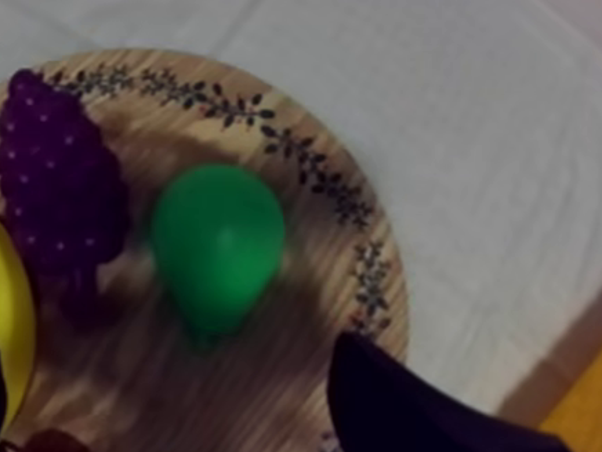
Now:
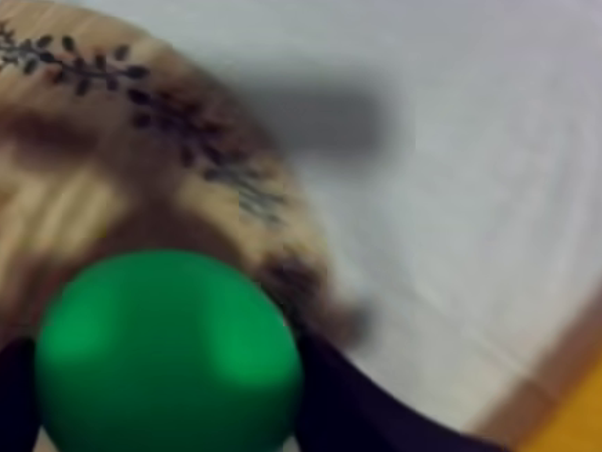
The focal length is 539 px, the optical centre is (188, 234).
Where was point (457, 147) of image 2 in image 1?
[489, 179]
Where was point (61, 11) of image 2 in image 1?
[211, 65]
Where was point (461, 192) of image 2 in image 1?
[492, 213]
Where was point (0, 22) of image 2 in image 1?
[165, 68]
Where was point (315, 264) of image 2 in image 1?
[390, 256]
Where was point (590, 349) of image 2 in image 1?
[595, 340]
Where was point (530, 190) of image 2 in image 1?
[544, 213]
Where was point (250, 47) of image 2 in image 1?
[344, 102]
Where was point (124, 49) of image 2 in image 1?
[258, 96]
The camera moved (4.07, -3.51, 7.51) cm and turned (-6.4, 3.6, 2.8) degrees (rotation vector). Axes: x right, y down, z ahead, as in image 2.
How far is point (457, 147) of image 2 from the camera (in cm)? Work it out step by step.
Match in image 1: (489, 179)
Lens distortion: too large to triangulate
Estimated depth ≈ 21.6 cm
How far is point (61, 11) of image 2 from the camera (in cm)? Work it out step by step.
Match in image 1: (211, 65)
Lens distortion: too large to triangulate
Estimated depth ≈ 19.8 cm
